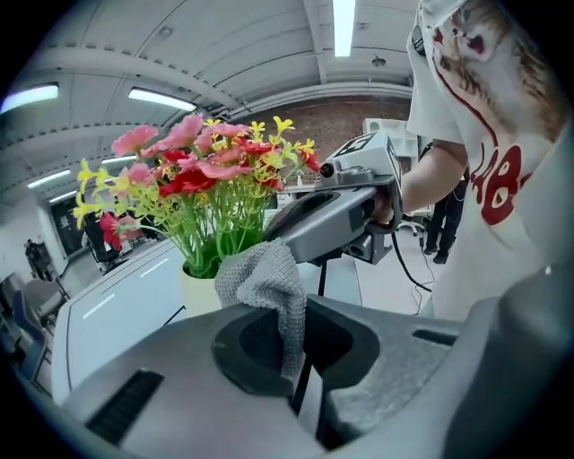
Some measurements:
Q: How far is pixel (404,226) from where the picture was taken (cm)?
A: 213.7
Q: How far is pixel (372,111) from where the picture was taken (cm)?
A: 199.7
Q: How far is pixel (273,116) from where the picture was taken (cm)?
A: 252.9
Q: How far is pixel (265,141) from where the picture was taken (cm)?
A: 280.3
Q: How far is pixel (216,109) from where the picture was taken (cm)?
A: 231.4
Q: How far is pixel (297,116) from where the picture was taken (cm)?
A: 243.7
